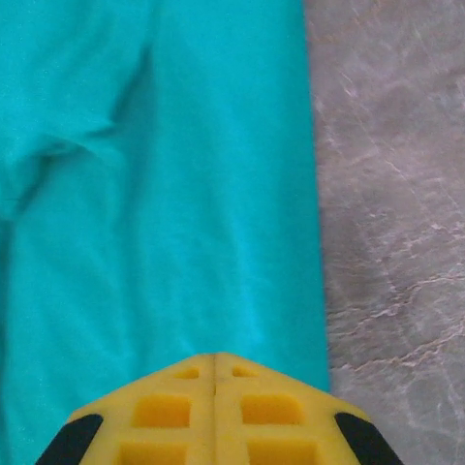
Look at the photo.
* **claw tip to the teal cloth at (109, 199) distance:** 105 millimeters.
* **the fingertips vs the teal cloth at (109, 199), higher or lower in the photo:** Lower.
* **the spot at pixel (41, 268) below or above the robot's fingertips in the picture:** Above.
